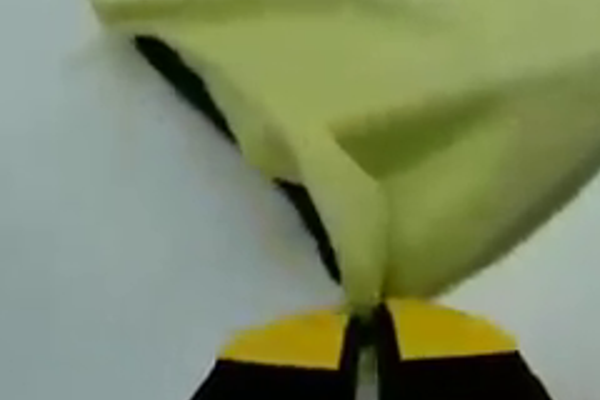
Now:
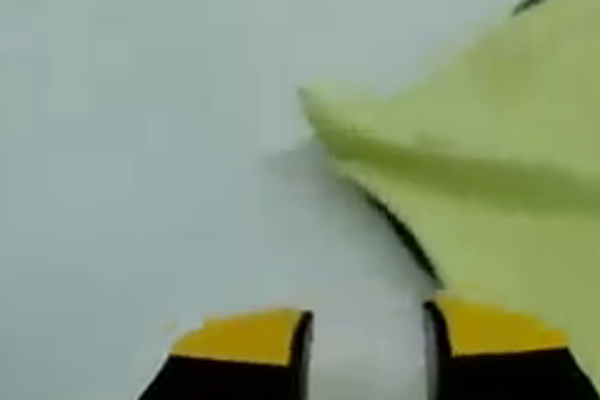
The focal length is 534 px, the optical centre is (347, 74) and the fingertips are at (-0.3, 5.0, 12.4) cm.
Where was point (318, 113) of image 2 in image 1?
out of view
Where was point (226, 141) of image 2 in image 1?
[47, 53]
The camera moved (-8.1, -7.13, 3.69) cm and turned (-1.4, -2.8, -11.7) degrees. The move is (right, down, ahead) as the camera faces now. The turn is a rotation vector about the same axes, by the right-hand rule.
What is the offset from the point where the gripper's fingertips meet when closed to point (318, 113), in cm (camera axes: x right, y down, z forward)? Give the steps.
In image 1: out of view, so can't triangulate
Depth by eye: about 18.2 cm
Right of the camera = (x - centre x) * depth / focal length = (318 - 347) * 18.2 / 534 = -1.0 cm
Down from the camera = (y - centre y) * depth / focal length = (113 - 74) * 18.2 / 534 = 1.3 cm
Offset = (right, down, depth) - fingertips = (-1.0, 1.3, 18.2) - (-0.3, 5.0, 12.4) = (-0.7, -3.7, 5.8) cm
Between the fingers? no
